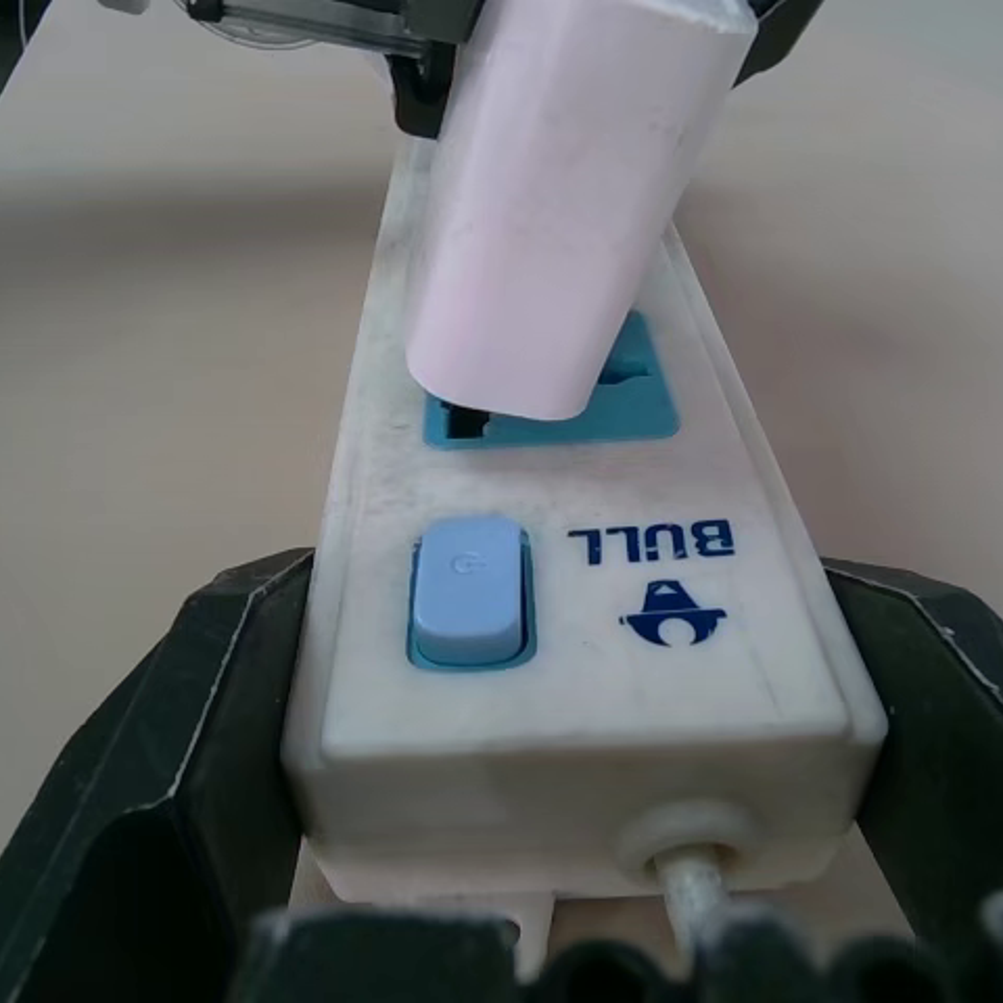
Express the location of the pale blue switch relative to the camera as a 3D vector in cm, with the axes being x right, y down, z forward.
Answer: (-0.2, 0.6, 8.4)
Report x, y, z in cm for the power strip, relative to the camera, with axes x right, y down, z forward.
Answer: (1.7, 1.8, 7.4)
